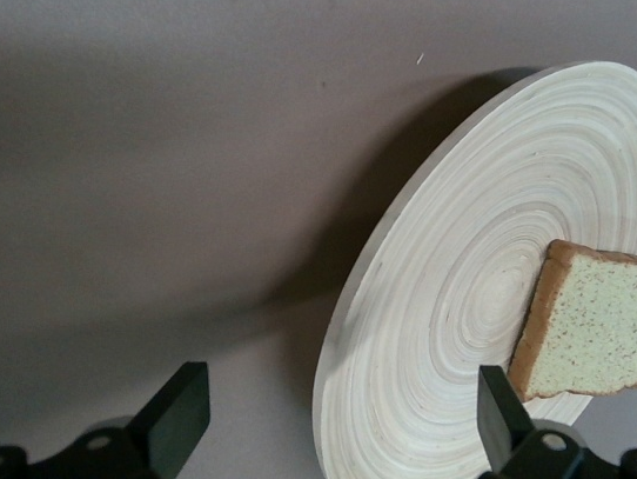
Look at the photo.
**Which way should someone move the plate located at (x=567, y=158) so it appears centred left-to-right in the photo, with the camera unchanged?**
left

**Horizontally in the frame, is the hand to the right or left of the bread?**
left

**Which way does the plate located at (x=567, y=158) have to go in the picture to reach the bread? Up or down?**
down

